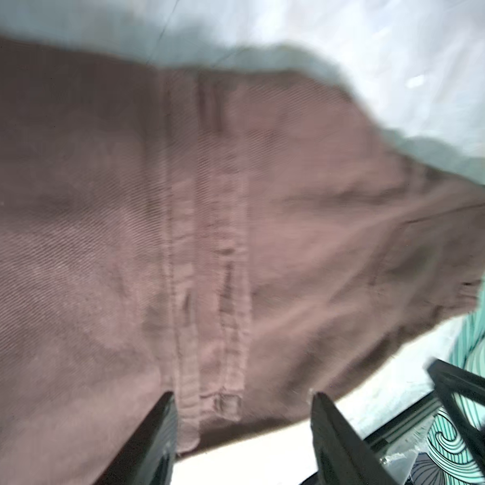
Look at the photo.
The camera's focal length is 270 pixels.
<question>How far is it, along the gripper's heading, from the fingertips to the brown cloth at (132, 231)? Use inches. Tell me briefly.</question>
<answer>2.7 inches from the fingertips.</answer>
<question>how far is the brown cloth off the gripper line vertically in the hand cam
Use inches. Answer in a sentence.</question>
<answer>You need 1.3 inches up.</answer>
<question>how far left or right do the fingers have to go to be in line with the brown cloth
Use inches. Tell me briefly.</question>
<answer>About 2.2 inches to the left.</answer>
